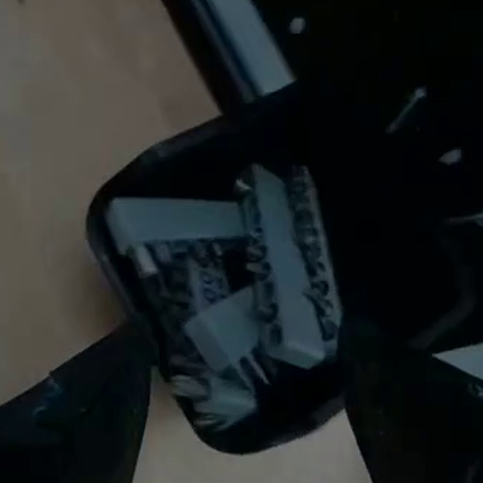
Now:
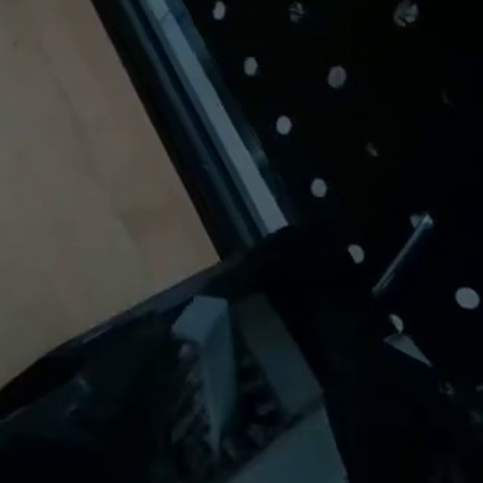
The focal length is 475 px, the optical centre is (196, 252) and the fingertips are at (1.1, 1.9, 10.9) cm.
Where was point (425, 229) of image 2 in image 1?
[419, 99]
